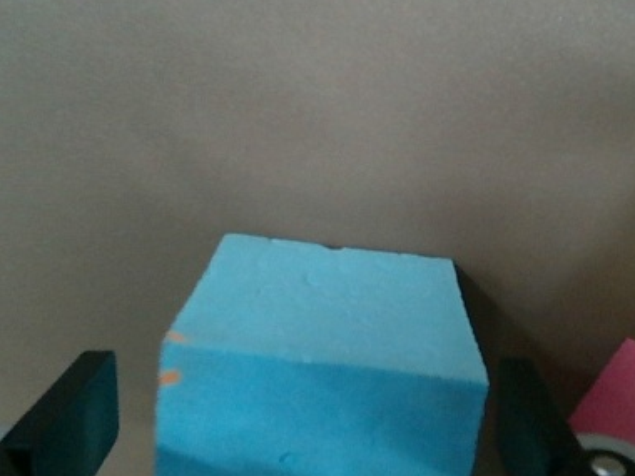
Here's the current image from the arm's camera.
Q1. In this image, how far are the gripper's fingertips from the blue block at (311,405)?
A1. 1.8 inches.

